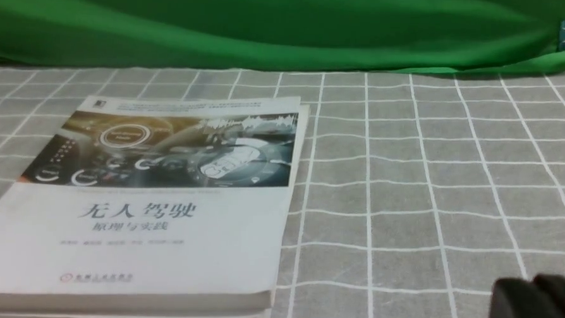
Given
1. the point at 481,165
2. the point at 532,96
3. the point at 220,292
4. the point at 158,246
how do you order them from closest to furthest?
1. the point at 220,292
2. the point at 158,246
3. the point at 481,165
4. the point at 532,96

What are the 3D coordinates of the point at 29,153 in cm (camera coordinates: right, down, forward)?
(-22.9, -0.4, 54.1)

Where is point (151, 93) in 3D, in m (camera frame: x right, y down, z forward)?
(-0.142, -0.071, 0.641)

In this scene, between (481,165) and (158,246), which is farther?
(481,165)

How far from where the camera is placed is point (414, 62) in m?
0.660

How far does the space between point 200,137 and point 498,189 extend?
9.73 inches

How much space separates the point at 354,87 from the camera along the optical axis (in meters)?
0.630

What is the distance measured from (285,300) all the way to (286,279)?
1.9 cm

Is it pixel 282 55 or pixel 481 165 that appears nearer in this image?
pixel 481 165

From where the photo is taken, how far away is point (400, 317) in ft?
1.118

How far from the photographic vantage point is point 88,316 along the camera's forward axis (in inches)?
12.97

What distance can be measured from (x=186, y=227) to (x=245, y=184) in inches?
2.39

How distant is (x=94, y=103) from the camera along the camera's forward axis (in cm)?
57.4

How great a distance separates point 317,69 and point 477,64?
0.610 ft

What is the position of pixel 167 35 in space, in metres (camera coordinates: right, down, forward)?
(-0.134, -0.144, 0.686)

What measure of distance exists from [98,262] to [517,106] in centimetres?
42.7

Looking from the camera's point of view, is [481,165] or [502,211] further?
[481,165]

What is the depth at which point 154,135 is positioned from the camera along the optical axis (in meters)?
0.490

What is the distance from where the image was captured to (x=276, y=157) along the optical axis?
451mm

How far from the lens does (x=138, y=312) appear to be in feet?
1.073

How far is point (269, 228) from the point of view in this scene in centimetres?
37.3

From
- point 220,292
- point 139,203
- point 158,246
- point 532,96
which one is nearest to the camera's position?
point 220,292

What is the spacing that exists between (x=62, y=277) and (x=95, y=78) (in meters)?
0.390
